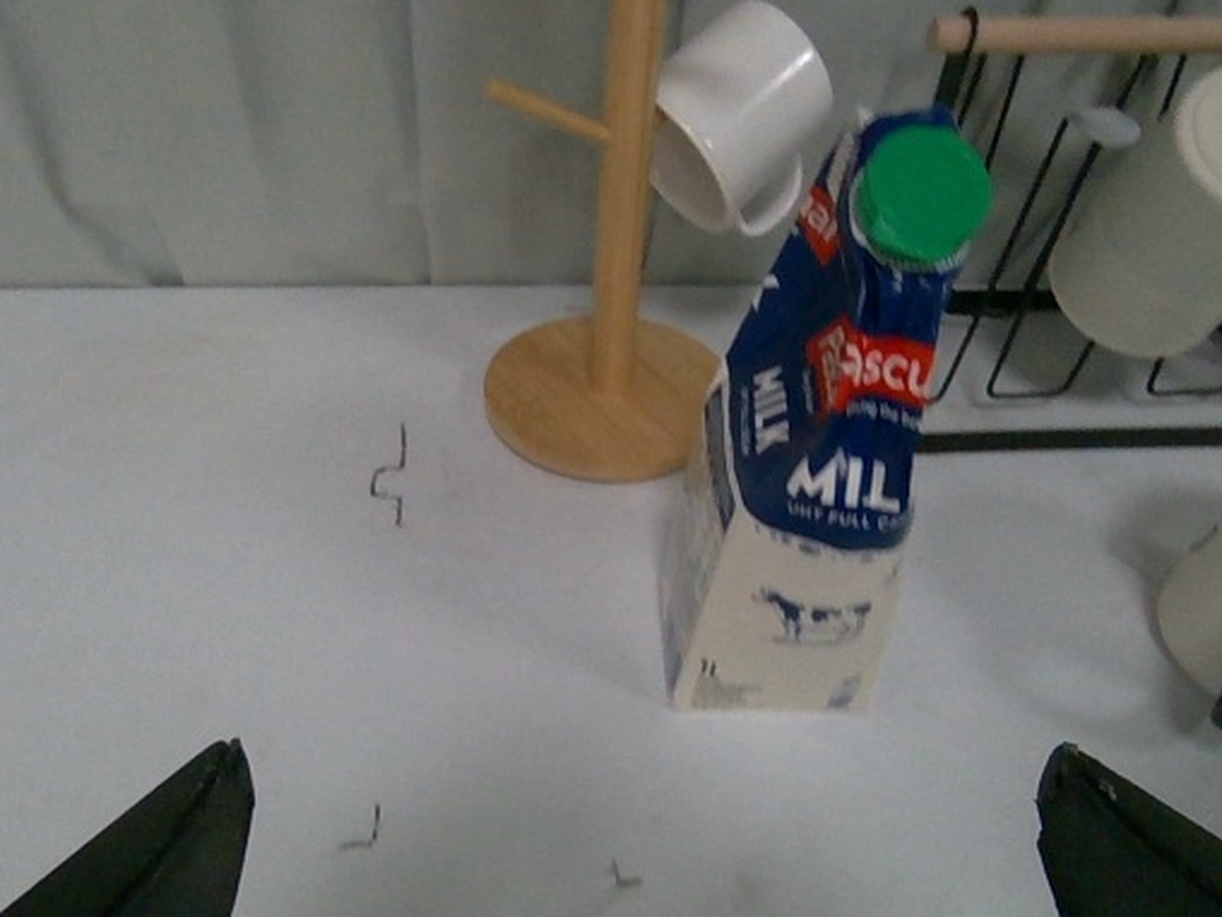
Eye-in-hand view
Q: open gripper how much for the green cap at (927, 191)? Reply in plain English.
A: Something like 3.2 centimetres.
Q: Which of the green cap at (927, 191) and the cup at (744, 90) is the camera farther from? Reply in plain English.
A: The cup.
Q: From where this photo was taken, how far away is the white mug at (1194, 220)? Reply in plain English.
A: The white mug at (1194, 220) sits about 35.9 centimetres away.
